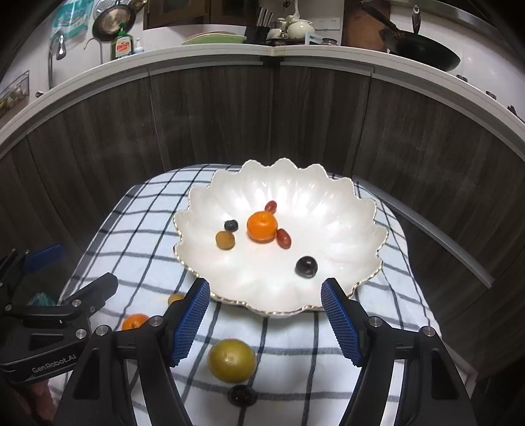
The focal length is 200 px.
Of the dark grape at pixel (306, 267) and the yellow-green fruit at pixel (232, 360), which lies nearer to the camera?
The yellow-green fruit is nearer.
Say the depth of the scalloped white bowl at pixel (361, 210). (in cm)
Around 28.9 cm.
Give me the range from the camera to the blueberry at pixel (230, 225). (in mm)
311 mm from the camera.
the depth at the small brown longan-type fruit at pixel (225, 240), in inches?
About 11.0 in.
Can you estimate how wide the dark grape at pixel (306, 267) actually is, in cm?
Maybe 2.9 cm.
